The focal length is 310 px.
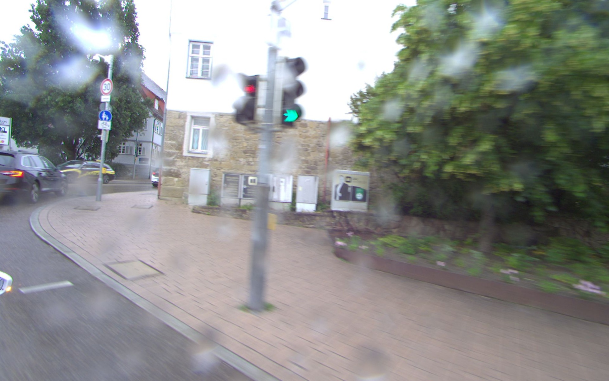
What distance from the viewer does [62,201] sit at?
10.5m

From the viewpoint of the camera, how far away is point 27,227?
6.56 metres

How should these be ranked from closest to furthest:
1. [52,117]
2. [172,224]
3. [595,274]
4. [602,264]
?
[595,274] < [602,264] < [172,224] < [52,117]

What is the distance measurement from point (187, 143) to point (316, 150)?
216 inches

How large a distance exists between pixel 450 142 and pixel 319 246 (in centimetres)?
380

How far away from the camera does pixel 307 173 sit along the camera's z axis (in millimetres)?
13465

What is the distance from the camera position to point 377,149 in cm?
624

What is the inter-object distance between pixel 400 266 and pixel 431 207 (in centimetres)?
608

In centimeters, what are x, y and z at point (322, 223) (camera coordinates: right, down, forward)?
(58, 85, 1117)

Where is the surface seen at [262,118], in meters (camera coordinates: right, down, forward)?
(-0.53, -0.95, 3.85)

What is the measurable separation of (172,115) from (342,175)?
24.8 ft

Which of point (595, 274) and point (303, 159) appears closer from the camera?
point (595, 274)

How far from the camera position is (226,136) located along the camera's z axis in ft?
43.6

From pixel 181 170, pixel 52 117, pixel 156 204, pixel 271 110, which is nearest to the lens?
pixel 271 110

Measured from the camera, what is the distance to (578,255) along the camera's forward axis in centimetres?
700

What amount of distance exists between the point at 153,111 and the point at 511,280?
39610mm

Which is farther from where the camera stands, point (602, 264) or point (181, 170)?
point (181, 170)

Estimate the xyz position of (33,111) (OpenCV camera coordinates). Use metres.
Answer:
(-22.22, -6.85, 25.51)

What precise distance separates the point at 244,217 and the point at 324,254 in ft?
15.9

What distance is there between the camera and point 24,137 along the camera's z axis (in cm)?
2733

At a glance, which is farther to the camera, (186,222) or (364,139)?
(186,222)

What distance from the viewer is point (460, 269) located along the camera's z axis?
18.4 feet

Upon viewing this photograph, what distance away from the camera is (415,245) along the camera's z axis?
6820 millimetres
